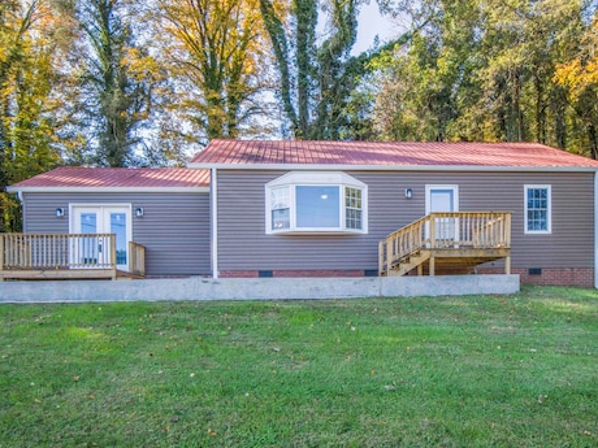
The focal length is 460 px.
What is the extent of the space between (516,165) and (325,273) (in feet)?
17.6

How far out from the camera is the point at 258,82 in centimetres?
2170

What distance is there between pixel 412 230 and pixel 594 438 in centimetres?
688

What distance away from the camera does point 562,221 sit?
1117 cm

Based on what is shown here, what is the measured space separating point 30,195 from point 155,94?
389 inches

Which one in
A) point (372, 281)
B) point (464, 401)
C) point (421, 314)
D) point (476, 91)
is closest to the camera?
point (464, 401)

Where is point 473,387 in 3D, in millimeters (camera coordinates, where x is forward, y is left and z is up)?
(4094, -1573, -1468)

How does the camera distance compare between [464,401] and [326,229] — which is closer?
[464,401]

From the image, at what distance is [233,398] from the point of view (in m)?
3.96

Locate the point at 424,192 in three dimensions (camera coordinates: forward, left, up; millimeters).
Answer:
(11032, -3069, 764)

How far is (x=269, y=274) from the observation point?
10.9 metres

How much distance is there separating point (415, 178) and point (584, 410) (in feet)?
25.8

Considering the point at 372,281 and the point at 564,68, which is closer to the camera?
the point at 372,281

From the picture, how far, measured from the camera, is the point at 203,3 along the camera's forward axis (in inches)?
798

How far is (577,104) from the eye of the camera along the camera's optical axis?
17.3 meters

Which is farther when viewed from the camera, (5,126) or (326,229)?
(5,126)

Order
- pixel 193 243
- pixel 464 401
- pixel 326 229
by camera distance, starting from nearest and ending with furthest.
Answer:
pixel 464 401 < pixel 326 229 < pixel 193 243

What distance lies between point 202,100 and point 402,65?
29.4 ft

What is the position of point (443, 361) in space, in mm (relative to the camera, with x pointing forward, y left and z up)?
(4831, -1537, -1455)

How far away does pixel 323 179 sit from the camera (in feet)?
34.3

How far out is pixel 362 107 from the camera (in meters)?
20.7

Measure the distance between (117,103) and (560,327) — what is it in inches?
716

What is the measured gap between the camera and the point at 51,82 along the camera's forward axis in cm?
1988
